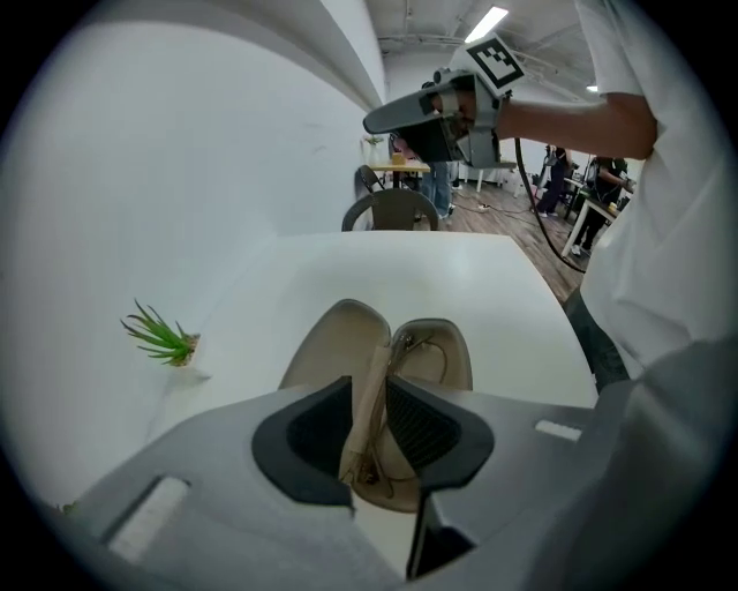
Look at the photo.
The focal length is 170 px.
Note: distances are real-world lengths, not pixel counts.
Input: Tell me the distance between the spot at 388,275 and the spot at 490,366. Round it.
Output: about 8 in
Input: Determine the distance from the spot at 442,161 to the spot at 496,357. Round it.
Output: about 11 in
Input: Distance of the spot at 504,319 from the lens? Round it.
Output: about 8 in
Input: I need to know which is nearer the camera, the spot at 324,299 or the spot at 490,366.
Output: the spot at 490,366
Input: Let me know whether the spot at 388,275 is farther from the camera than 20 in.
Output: no
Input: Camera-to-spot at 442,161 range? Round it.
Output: about 8 in
